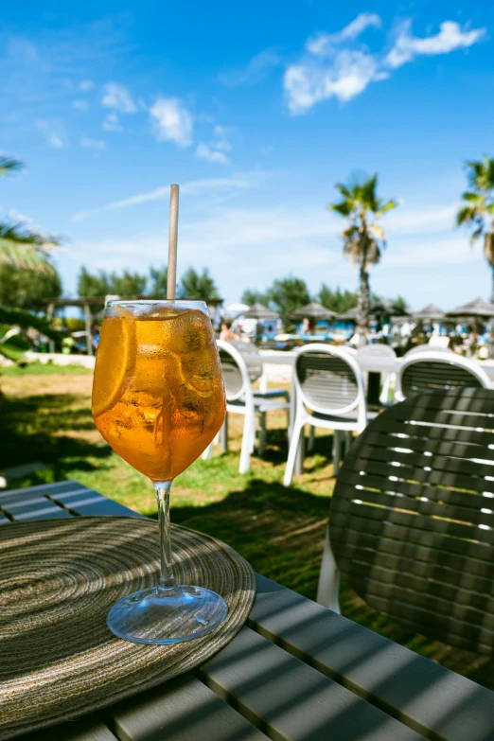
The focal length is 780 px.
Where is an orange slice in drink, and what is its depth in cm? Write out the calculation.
Position in the image: (113, 362)
Opposite edges: (99, 415), (123, 319)
Apparent size = √((123 - 99)² + (415 - 319)²) = 99 px
Physical size ≈ 6.5 cm
Depth = focal length × physical size / apparent size = 780 × 6.5 / 99 = 51.2 cm
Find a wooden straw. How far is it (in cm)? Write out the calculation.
Position in the image: (172, 243)
Opposite edges: (171, 299), (174, 184)
Apparent size = √((174 - 171)² + (299 - 184)²) = 115 px
Physical size ≈ 7.5 cm
Depth = focal length × physical size / apparent size = 780 × 7.5 / 115 = 50.9 cm
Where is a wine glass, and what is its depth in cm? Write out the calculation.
Position in the image: (160, 439)
Opposite edges: (154, 303), (168, 641)
Apparent size = √((168 - 154)² + (641 - 303)²) = 338 px
Physical size ≈ 21.7 cm
Depth = focal length × physical size / apparent size = 780 × 21.7 / 338 = 50.1 cm
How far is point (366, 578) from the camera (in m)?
0.656
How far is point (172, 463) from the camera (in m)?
0.505
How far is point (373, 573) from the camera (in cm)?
65.4
